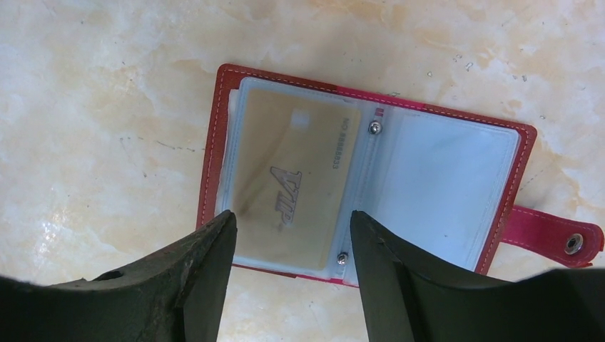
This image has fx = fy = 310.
How much farther forward along the approach axis is the card holder seen at (442, 185) than the fingertips? No need to be exact. Say it as you would aloud.
Seventeen millimetres.

Is the card holder seen at (442, 185) left or right of the robot hand?
Right.

